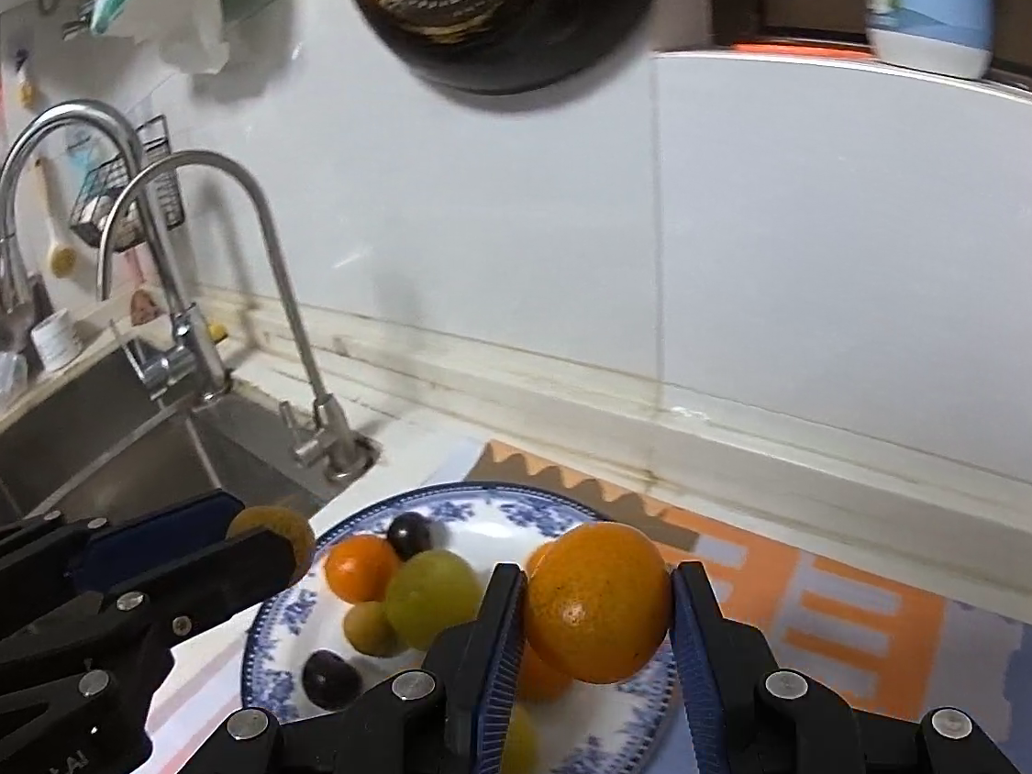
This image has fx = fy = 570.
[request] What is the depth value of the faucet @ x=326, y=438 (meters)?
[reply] around 0.376 m
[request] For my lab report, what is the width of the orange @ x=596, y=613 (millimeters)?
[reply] around 29 mm
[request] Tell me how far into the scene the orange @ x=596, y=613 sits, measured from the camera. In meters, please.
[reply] around 0.103 m
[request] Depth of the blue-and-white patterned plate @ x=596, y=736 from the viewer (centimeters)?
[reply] around 20.8 cm
